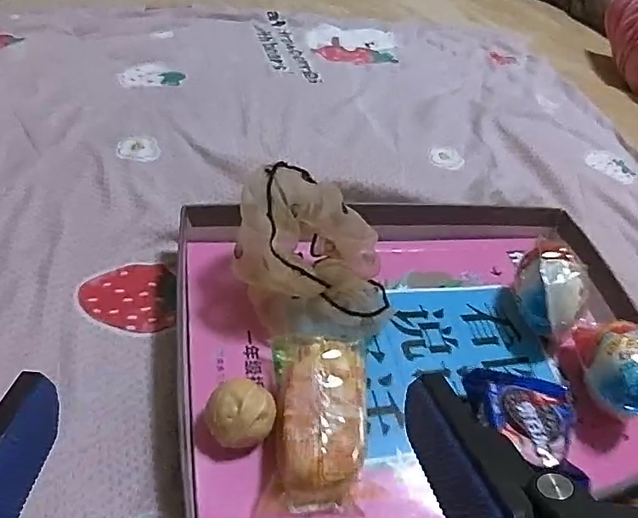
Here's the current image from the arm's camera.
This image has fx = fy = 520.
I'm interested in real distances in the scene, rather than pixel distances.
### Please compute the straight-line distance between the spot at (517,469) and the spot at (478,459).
About 0.8 centimetres

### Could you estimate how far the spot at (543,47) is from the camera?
About 92.1 centimetres

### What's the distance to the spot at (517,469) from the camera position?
About 8.5 centimetres

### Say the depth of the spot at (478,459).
About 8.8 centimetres

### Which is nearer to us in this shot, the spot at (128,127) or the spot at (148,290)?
The spot at (148,290)

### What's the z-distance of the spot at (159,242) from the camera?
About 33.4 centimetres

